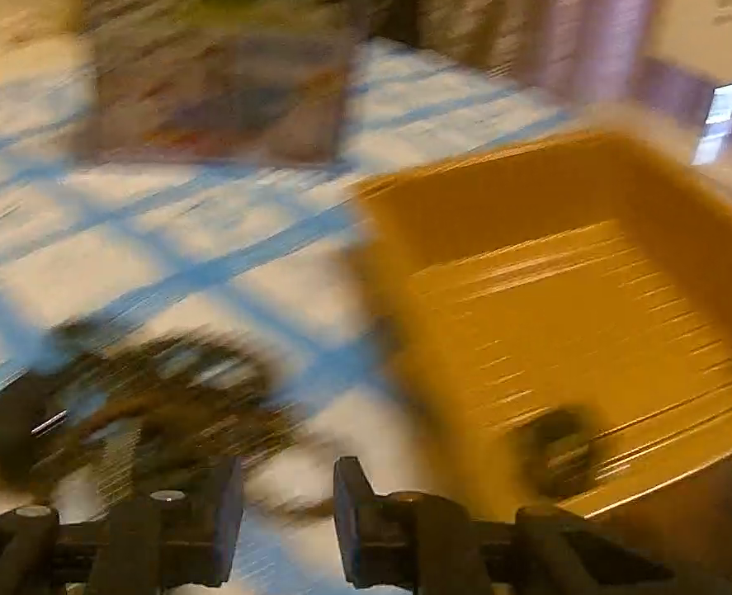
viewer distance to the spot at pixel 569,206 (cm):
42.3
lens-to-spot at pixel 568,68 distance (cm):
163.4
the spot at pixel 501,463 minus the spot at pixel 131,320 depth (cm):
-10.0
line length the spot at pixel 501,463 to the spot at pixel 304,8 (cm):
38.3
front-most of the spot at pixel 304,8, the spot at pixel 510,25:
spot at pixel 304,8
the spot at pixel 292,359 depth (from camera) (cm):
32.6
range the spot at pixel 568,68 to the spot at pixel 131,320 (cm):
163.9
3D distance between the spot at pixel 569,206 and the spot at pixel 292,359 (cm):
23.2
